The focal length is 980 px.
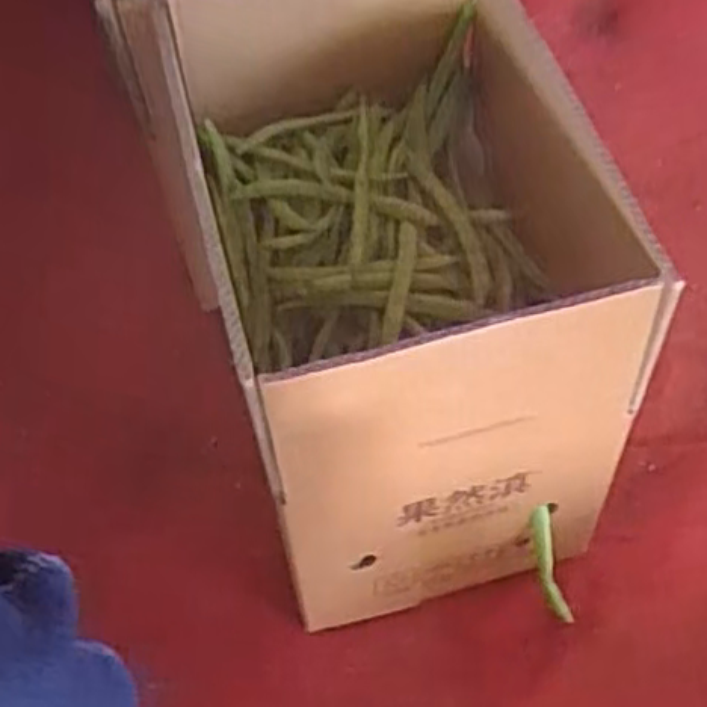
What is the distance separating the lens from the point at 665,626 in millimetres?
656

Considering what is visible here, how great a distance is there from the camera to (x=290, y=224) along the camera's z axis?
2.090 ft

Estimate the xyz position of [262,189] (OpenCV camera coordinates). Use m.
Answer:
(-0.060, -0.109, 0.664)

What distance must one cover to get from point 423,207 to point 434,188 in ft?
0.079

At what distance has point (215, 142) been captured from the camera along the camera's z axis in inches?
27.20

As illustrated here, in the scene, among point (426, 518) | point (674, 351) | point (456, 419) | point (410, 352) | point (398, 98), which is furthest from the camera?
point (674, 351)

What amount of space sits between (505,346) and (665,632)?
1.021ft

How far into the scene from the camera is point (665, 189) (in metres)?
0.928

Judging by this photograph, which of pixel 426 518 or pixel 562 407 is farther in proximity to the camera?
pixel 426 518

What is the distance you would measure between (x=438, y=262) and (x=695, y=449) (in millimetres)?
287

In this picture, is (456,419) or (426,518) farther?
(426,518)

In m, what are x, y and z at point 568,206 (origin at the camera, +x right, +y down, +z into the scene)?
(0.126, -0.086, 0.570)

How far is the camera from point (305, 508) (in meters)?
0.533

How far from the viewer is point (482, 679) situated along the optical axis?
645 mm

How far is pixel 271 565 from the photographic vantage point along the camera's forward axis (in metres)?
0.703

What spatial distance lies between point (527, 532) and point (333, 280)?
208 millimetres

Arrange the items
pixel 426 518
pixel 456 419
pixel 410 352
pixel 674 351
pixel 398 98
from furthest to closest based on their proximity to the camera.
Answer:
pixel 674 351, pixel 398 98, pixel 426 518, pixel 456 419, pixel 410 352

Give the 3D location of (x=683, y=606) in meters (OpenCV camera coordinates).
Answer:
(0.230, 0.176, 0.664)

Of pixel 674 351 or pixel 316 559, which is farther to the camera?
pixel 674 351

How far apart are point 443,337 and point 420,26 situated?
30.2 cm

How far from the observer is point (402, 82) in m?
0.683

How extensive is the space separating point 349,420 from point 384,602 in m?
0.234

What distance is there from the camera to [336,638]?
2.219 feet
